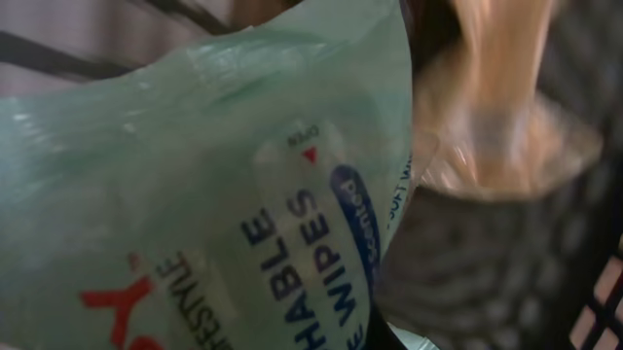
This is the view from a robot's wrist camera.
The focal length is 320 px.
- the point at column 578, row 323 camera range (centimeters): 23
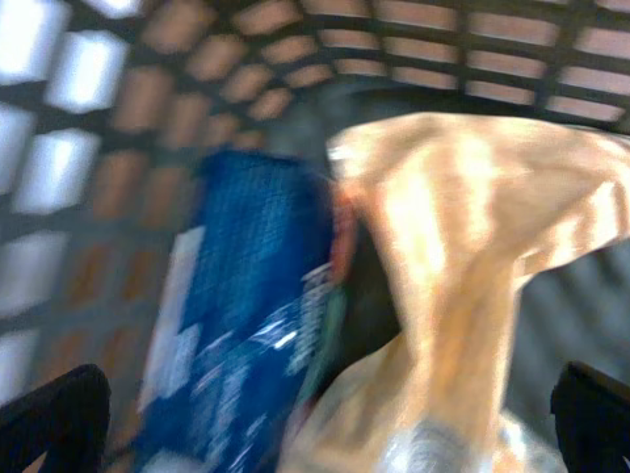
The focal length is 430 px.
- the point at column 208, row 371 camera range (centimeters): 17
